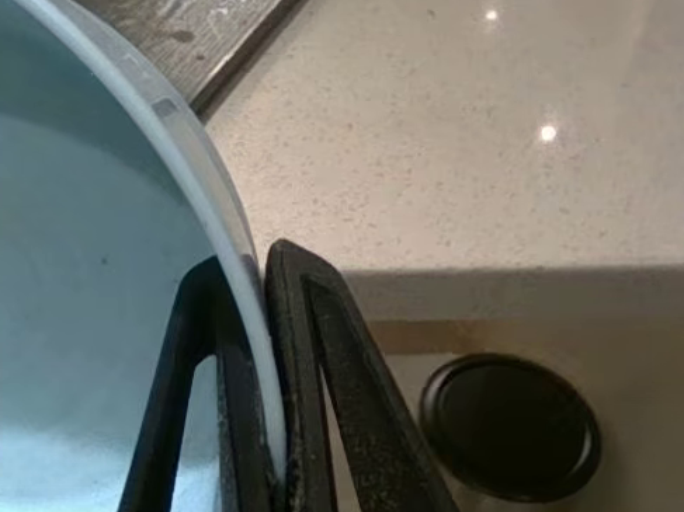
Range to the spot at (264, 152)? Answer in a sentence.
The camera sees the spot at (264, 152) at a depth of 49.5 cm.

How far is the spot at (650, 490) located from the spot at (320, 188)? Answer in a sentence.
The distance from the spot at (650, 490) to the spot at (320, 188) is 69.2 cm.

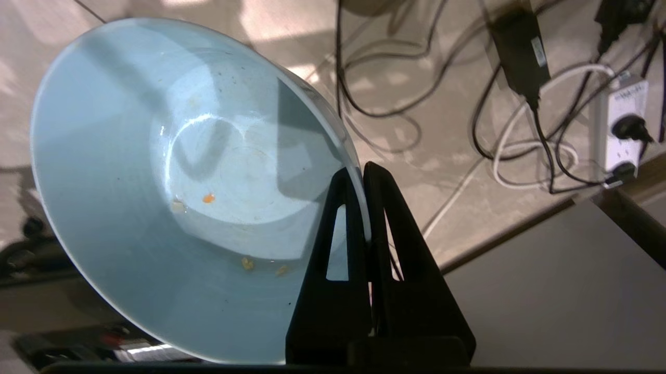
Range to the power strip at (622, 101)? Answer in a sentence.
The camera sees the power strip at (622, 101) at a depth of 53.2 cm.

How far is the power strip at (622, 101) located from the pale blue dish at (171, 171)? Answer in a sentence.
The distance from the power strip at (622, 101) to the pale blue dish at (171, 171) is 66.8 cm.

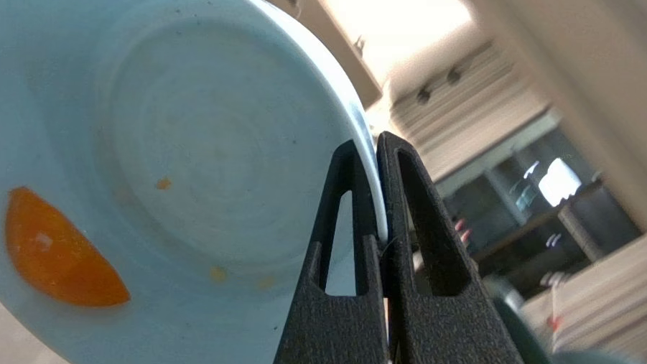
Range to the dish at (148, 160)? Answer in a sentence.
The camera sees the dish at (148, 160) at a depth of 16.4 cm.

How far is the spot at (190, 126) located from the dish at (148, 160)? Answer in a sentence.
The distance from the spot at (190, 126) to the dish at (148, 160) is 2.2 cm.

